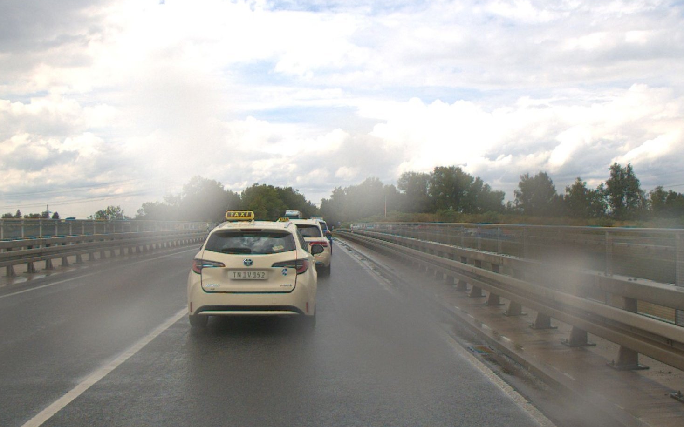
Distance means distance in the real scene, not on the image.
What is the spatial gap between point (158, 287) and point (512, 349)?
1025cm

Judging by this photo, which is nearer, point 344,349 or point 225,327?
point 344,349

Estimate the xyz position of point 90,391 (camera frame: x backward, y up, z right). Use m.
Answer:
(-6.56, -1.49, -2.22)

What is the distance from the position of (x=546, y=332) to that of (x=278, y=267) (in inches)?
136

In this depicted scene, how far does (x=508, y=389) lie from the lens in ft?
22.2

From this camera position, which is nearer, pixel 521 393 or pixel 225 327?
pixel 521 393

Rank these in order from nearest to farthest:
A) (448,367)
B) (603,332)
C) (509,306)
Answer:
(603,332) → (448,367) → (509,306)

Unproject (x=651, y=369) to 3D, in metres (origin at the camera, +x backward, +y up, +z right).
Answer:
(-7.11, -1.39, 2.89)

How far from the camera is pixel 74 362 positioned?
7.78 metres

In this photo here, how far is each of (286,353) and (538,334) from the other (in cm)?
319

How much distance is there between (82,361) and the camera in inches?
310

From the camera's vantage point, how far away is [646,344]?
20.8ft

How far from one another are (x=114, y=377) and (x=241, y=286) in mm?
2594

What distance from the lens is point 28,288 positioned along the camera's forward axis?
614 inches

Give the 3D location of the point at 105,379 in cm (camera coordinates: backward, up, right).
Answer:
(-701, -148, -223)

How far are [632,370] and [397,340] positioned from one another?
317 cm

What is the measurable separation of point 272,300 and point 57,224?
76.9ft

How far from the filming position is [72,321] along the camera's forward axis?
1091 centimetres

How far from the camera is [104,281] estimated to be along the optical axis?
17483mm

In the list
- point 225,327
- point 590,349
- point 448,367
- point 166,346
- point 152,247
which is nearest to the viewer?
point 448,367

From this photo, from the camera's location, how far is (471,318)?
36.6ft

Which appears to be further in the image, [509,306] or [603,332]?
[509,306]

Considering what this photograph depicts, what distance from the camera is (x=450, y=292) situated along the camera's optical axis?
14.7 meters
